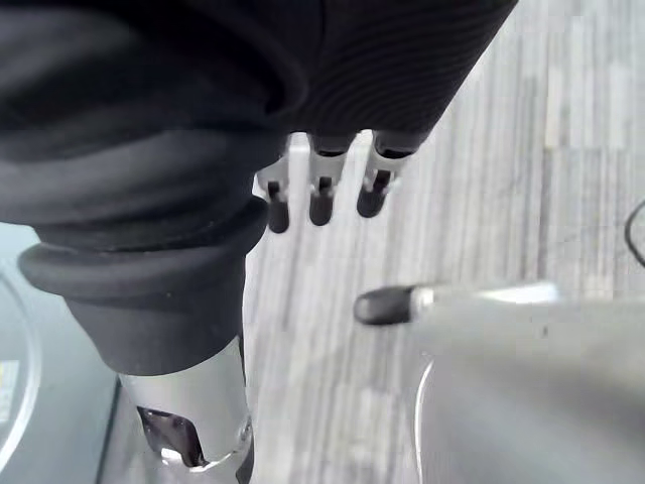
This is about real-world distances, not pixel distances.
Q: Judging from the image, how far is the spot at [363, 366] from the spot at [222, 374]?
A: 54.1 centimeters
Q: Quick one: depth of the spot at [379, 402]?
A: 55.5 centimeters
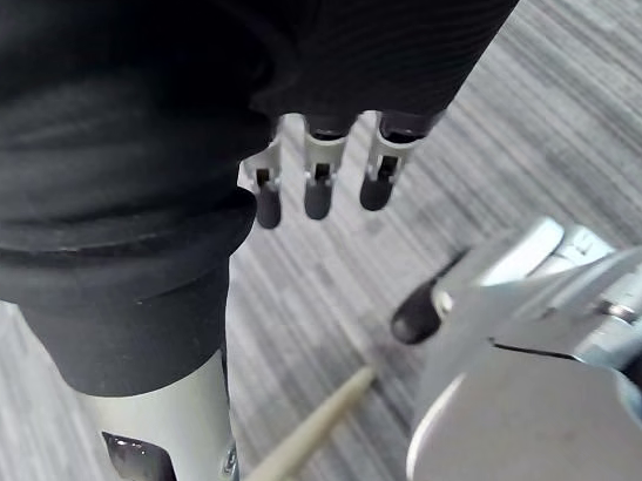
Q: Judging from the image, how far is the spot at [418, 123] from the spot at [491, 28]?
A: 3.1 centimeters
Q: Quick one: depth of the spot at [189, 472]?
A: 11.3 centimeters
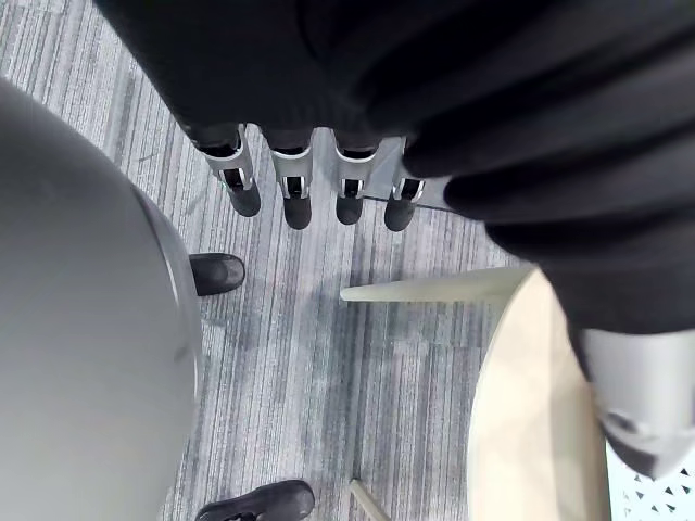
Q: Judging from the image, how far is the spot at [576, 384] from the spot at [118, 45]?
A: 75.8 centimeters
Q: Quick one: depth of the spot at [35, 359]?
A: 9.4 centimeters
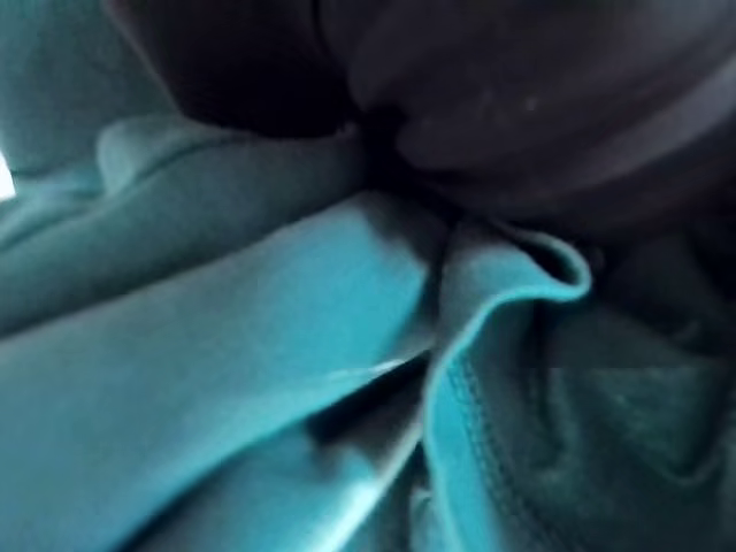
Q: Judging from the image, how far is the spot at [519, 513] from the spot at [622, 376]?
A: 3.2 centimeters
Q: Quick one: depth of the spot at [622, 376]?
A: 6.8 centimeters
